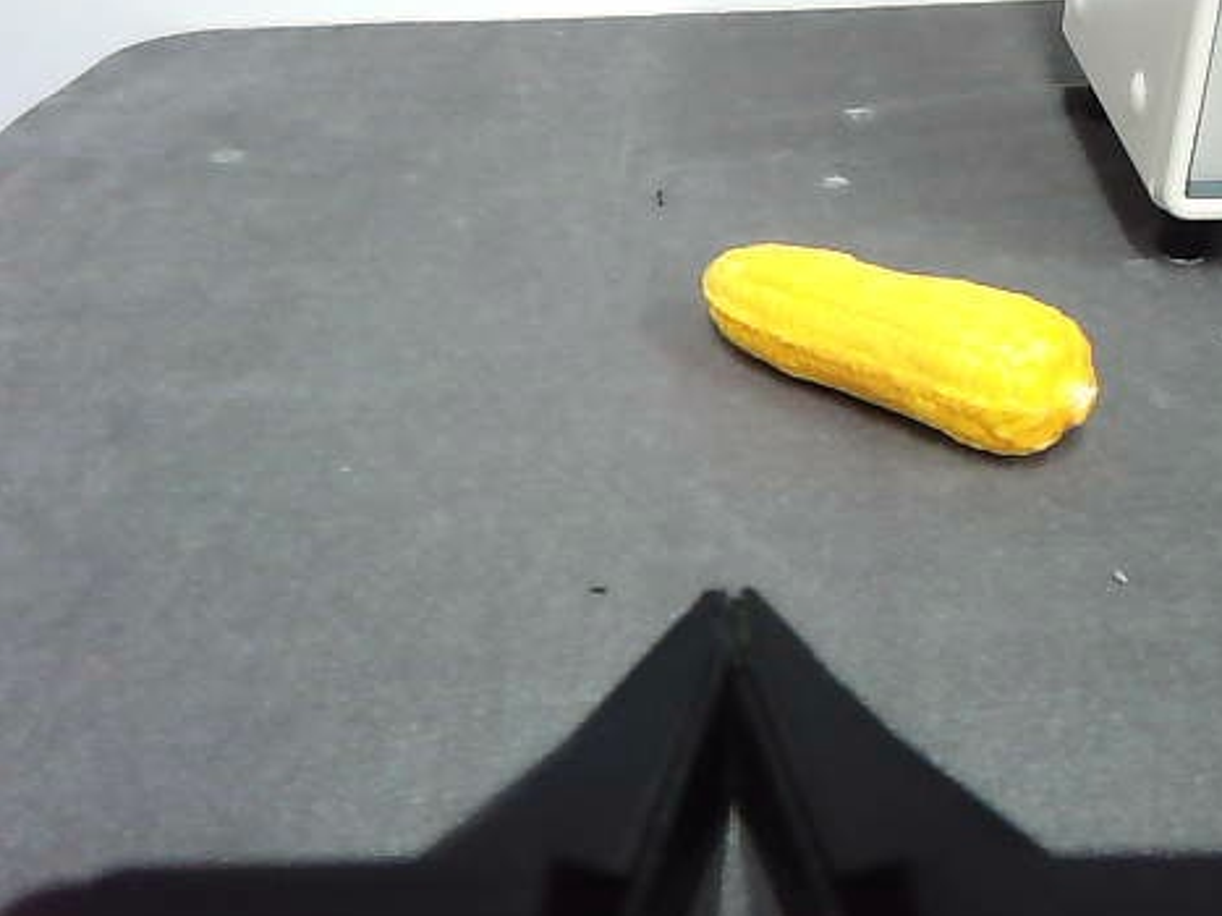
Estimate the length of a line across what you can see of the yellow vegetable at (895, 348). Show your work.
Physical size ≈ 4.0 cm
Endpoints: (877, 403), (919, 277)
Apparent size = sqrt((919 - 877)^2 + (403 - 277)^2) = 133 px
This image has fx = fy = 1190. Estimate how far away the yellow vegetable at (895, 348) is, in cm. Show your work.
Distance = focal length * physical size / apparent size = 1190 * 4.0 / 133 = 35.8 cm
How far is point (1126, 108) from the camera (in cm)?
46.3
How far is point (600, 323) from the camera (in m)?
0.43
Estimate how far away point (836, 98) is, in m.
0.61
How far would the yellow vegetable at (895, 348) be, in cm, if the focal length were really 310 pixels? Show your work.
Distance = focal length * physical size / apparent size = 310 * 4.0 / 133 = 9.3 cm
